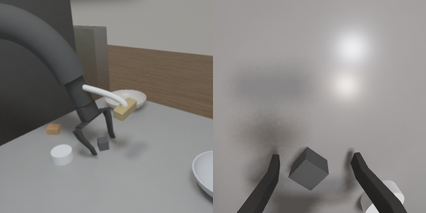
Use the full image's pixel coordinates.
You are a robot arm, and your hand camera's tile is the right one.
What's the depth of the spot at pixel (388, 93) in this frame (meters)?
0.137m

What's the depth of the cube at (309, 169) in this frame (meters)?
0.117m

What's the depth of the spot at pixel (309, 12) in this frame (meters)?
0.122m

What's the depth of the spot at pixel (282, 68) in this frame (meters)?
0.130m

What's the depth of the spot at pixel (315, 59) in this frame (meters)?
0.130m

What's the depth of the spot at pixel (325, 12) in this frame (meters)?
0.122m

